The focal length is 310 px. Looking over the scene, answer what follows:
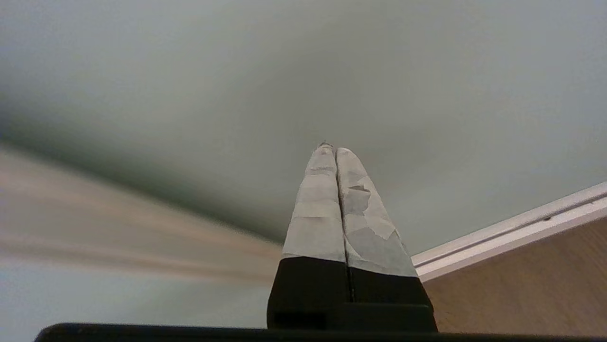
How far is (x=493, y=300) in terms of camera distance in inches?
27.79

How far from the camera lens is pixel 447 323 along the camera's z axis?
71.6 cm

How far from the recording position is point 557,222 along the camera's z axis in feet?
2.180

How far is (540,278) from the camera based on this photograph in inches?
27.29

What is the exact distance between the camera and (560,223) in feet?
2.177

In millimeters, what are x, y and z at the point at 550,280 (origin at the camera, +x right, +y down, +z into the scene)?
(560, 244, 686)

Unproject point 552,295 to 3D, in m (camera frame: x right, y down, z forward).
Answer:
(0.554, 0.274, 0.672)

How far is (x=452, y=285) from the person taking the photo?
29.40 inches

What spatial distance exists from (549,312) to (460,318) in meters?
0.183

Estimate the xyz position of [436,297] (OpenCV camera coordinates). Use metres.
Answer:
(0.323, 0.305, 0.744)

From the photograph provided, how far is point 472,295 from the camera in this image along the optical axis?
72.5cm

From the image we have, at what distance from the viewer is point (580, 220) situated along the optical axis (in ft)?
2.168

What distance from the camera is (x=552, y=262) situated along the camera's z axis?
697 millimetres
